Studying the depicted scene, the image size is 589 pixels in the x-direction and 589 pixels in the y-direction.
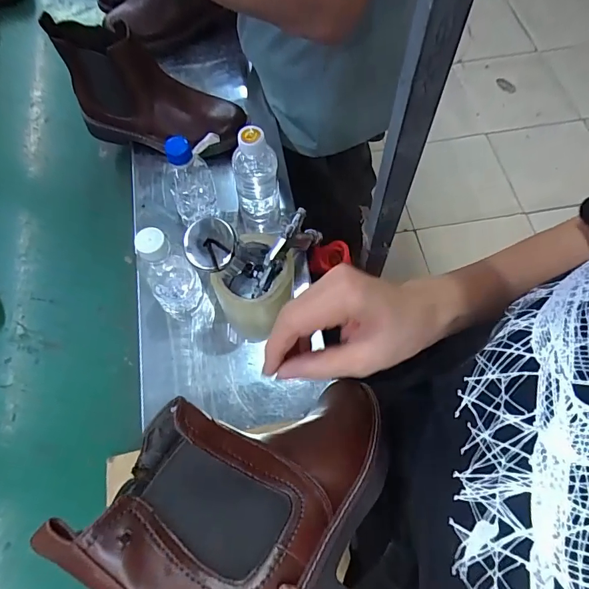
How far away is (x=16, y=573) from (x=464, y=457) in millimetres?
501

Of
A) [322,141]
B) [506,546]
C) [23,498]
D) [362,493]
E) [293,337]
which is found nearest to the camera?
[506,546]

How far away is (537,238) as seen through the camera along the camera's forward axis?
14.60 inches

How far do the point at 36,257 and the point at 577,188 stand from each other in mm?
1877

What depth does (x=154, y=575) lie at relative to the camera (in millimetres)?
258

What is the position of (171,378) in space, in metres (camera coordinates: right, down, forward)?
(-0.151, 0.104, 0.525)

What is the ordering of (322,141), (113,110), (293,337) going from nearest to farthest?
(293,337) → (113,110) → (322,141)

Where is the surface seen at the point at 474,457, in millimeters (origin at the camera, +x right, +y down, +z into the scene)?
(105, 95, 248)

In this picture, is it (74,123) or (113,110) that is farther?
(74,123)

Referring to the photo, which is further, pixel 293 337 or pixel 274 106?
pixel 274 106

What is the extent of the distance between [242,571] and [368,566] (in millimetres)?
144

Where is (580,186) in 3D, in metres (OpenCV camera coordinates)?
(1.132, -0.429, 1.694)

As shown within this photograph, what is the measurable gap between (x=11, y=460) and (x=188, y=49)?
0.717m

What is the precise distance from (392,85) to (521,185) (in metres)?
1.289

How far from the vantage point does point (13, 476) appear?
50.7 centimetres

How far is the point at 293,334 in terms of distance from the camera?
289 mm

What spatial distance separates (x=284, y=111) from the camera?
691mm

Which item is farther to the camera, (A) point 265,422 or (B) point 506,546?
(A) point 265,422

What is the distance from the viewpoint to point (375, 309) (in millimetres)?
282

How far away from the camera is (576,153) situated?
1672mm

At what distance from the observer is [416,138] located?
1.338 ft

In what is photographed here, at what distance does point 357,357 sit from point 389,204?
0.261 m

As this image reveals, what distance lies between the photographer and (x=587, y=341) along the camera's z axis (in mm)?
205
